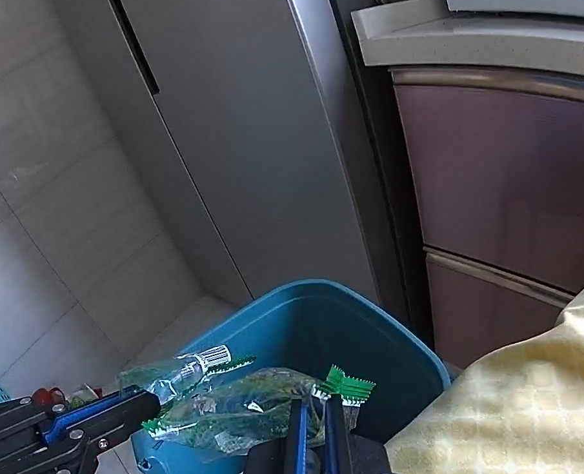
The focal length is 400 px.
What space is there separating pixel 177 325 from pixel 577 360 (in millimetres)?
1472

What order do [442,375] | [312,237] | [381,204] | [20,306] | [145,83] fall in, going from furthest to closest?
[20,306] → [145,83] → [312,237] → [381,204] → [442,375]

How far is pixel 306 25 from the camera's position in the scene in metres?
0.476

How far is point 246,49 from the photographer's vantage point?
560mm

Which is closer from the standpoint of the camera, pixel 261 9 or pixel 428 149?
pixel 261 9

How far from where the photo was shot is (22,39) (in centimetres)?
92.5

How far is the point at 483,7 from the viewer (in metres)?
0.527

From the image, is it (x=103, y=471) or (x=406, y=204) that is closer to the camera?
(x=406, y=204)

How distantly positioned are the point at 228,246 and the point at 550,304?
31.74 inches

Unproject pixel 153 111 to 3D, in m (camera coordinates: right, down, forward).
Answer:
(-0.336, -0.319, 0.905)

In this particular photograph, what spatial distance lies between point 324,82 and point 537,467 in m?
0.511

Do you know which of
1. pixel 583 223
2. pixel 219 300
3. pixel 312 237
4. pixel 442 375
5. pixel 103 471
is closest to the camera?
pixel 442 375

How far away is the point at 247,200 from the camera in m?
0.846

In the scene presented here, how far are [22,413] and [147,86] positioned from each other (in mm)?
853

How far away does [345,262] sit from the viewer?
723 mm

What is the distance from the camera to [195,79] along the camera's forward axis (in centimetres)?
70.0

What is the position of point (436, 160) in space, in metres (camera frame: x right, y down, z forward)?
(0.212, -0.120, 0.560)

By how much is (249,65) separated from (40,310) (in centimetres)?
110.1

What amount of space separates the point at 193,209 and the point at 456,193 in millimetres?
748

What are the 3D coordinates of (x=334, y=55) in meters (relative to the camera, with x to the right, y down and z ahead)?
(0.056, -0.261, 0.519)

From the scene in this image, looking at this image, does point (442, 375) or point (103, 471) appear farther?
point (103, 471)

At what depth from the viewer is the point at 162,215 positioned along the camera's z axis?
1.357m

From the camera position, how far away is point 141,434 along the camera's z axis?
0.240 m
